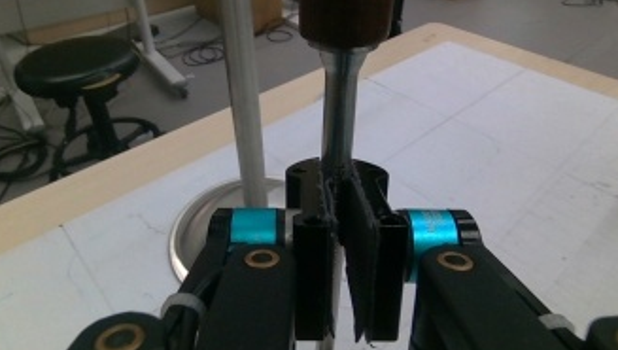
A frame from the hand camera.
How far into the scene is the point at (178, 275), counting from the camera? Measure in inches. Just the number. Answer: 12.1
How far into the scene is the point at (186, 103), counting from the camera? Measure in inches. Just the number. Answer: 68.7
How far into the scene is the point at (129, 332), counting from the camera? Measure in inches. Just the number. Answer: 2.2
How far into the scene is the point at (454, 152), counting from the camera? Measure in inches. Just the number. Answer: 17.4
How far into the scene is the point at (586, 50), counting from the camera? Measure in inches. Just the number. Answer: 89.2
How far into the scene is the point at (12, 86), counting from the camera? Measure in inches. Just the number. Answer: 62.5
